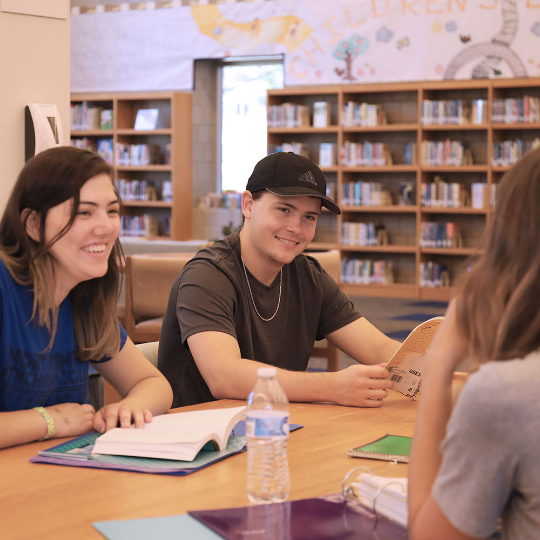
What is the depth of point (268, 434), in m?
1.314
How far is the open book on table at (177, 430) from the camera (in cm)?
151.1
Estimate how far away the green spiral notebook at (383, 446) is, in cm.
155.1
